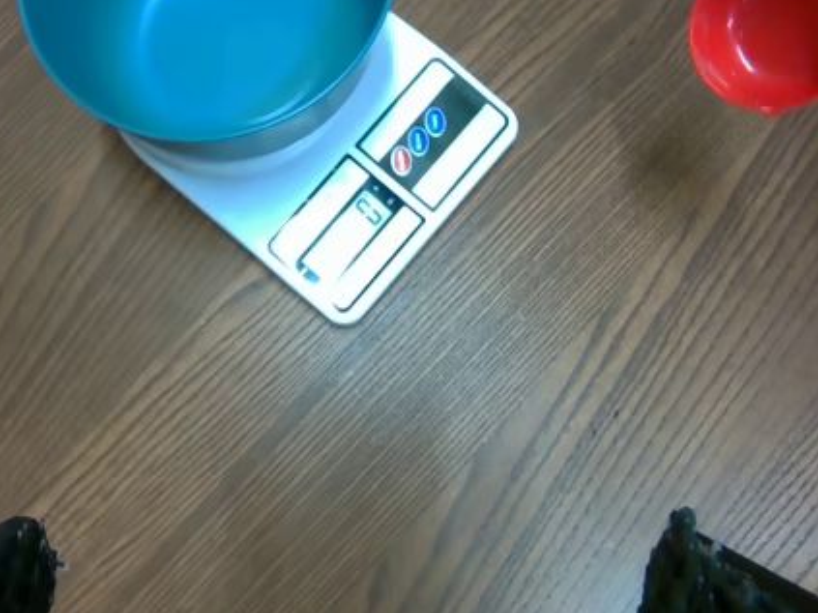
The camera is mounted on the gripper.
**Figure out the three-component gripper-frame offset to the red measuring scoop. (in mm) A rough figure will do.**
169 millimetres to the right, 68 millimetres up, 200 millimetres forward

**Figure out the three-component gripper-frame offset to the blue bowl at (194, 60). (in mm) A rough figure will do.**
87 millimetres to the left, 55 millimetres up, 293 millimetres forward

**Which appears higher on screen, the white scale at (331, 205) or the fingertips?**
The white scale at (331, 205)

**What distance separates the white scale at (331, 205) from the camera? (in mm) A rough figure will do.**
336 millimetres

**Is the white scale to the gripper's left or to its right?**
Left

